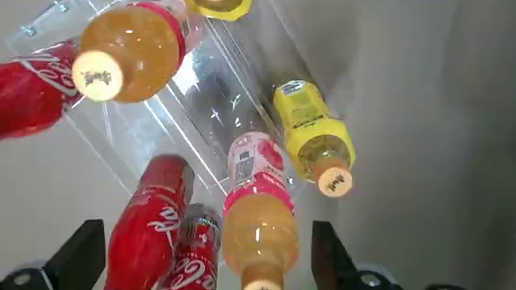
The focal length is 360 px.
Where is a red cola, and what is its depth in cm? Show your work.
Position in the image: (153, 220)
Opposite edges: (111, 234), (174, 251)
Span in the image = sqrt((174 - 111)**2 + (251 - 234)**2) = 65 px
Actual span ~ 4.8 cm
Depth = focal length * actual span / span in the image = 360 * 4.8 / 65 = 26.6 cm
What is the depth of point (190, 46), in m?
0.333
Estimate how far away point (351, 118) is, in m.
0.508
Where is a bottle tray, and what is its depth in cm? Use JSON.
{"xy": [210, 88], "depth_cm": 49.9}
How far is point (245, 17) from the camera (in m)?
0.465
